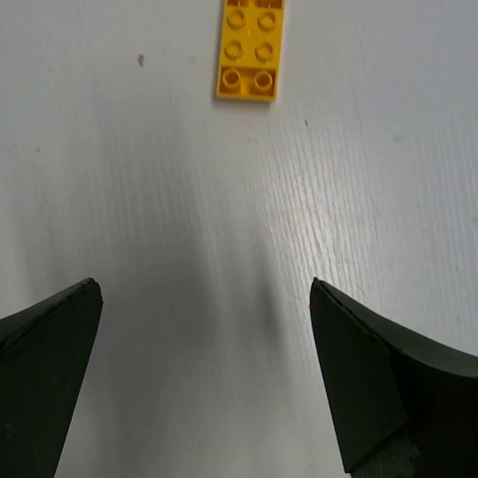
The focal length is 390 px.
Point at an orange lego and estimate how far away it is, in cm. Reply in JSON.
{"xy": [253, 22], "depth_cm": 20.1}
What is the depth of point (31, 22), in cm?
22.7
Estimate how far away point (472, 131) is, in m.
0.215
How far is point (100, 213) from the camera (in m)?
0.227
